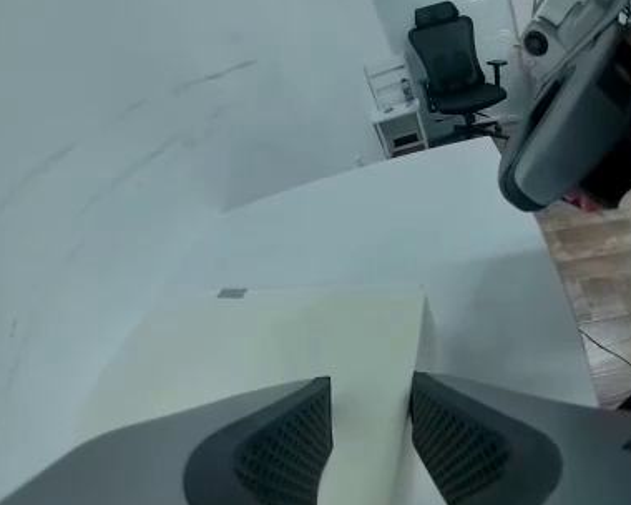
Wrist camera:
Operator: Please report the distance between the lens and the point at x=409, y=37. Report lengths in mm. Digits only.
Robot: 1532
Operator: Of the point at x=454, y=130 and the point at x=578, y=384, which lies nearer to the camera?
Robot: point at x=578, y=384
Operator: Quick one: depth of the point at x=586, y=359? Report lengths in mm. Digits only.
Robot: 93
Operator: How far is the point at x=439, y=100 from where the picture was taken? Report lengths in mm. Digits only.
Robot: 1560
Operator: Checking: how far is the point at x=465, y=155 from my camera right now? Report lengths in mm. Digits only.
Robot: 308
